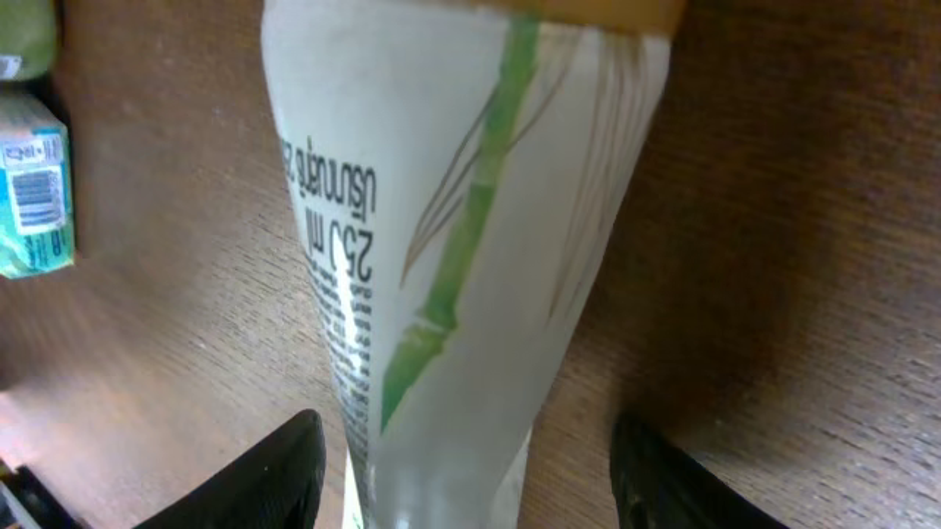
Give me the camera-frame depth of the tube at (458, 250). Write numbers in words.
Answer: Six centimetres
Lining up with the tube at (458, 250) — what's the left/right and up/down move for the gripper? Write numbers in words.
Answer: Left zero centimetres and up five centimetres
